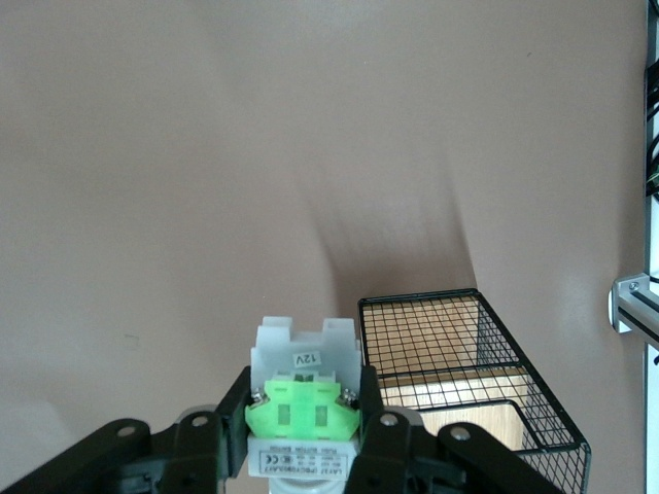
the depth at the red button @ (x=302, y=403)?

126 mm

What's the distance to the wooden floor @ (x=432, y=336) from the camera position?

465 mm

camera to pixel (x=477, y=368) distance pls

391 mm

What is the distance between the camera and pixel (x=597, y=128)?

450 mm

How far is it from pixel (x=634, y=242) over to the red button @ (x=302, y=403)?

545 mm

